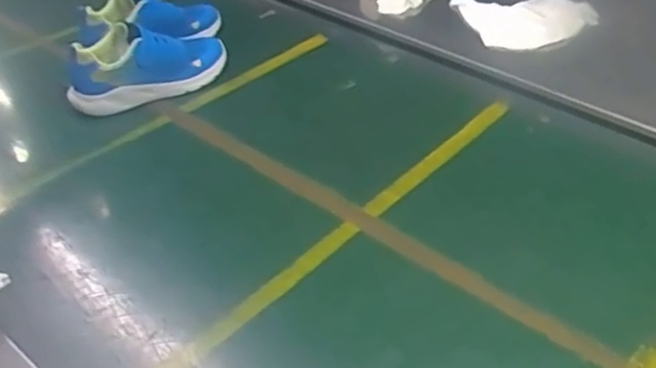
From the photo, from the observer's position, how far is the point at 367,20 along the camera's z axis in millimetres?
1263

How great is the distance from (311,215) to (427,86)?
0.365 meters

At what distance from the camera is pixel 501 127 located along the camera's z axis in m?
1.007

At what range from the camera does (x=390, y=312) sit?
2.405 ft

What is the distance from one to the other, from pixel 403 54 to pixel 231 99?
300mm

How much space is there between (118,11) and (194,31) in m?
0.127

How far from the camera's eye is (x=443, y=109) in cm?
108.3

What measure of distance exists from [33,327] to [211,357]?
0.176 metres

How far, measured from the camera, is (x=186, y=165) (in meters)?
0.936

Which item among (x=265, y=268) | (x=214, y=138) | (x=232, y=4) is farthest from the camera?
(x=232, y=4)

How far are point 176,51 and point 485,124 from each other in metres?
0.473

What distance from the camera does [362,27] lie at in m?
1.250

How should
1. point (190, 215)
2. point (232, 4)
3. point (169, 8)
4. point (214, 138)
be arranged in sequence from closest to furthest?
point (190, 215)
point (214, 138)
point (169, 8)
point (232, 4)

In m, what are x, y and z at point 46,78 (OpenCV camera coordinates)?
(-0.460, -0.173, 1.148)

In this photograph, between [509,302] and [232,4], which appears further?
[232,4]

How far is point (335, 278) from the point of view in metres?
0.765

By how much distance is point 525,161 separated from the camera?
944mm

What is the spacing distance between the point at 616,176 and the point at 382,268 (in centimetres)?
36.3

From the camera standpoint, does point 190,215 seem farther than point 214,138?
No

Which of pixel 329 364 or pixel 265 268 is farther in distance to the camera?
pixel 265 268

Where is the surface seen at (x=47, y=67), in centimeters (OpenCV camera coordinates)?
(-46.4, -19.2, 116.3)

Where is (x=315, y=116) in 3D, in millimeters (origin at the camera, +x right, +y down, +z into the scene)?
(-20, -107, 1102)

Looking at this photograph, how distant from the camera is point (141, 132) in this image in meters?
0.982
